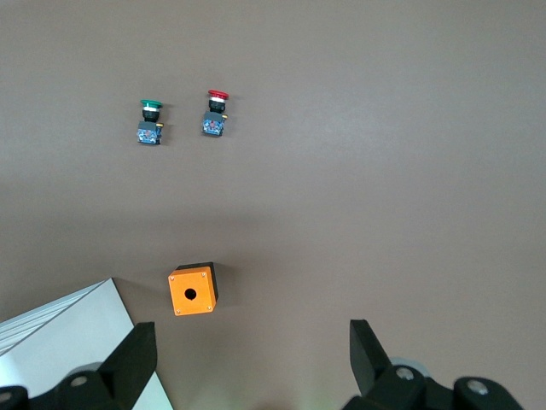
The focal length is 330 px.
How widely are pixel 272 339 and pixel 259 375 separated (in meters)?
0.087

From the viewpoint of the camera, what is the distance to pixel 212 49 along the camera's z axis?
60.5 cm

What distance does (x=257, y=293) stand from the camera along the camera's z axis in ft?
2.194

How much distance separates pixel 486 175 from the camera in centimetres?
62.9

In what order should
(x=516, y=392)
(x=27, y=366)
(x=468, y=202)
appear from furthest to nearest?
1. (x=516, y=392)
2. (x=468, y=202)
3. (x=27, y=366)

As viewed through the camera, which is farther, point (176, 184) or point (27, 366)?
point (176, 184)

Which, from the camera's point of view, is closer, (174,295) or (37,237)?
(174,295)

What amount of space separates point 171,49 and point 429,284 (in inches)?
26.57

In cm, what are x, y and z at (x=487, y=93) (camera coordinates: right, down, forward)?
(39.6, -21.0, 60.8)

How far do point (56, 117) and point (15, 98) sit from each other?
0.270 feet

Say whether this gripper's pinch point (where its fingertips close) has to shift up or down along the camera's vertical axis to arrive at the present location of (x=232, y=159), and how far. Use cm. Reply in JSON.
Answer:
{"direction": "up", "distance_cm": 15.0}

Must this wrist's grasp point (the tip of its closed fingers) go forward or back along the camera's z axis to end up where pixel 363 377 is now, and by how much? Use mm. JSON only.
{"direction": "back", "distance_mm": 35}

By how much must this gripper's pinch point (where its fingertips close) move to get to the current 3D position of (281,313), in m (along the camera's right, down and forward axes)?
(0.025, 0.160, 0.510)

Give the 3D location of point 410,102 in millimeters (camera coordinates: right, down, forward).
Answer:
(254, -195, 613)

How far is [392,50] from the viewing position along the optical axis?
601 millimetres

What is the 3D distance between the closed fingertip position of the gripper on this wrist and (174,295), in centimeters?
48.8

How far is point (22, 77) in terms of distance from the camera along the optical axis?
0.615m

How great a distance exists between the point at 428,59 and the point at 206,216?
0.511 m

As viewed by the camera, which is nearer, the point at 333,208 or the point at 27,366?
the point at 27,366

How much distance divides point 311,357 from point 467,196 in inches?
17.75

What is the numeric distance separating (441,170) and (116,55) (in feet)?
2.131

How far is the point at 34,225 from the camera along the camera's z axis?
65.5 centimetres

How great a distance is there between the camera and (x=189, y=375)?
696 mm

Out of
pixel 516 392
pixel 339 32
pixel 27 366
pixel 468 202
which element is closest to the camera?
pixel 27 366

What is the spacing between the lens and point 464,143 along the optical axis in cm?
62.2

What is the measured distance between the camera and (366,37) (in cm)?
59.8

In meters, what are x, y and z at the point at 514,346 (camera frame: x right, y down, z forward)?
(0.494, 0.289, 0.676)
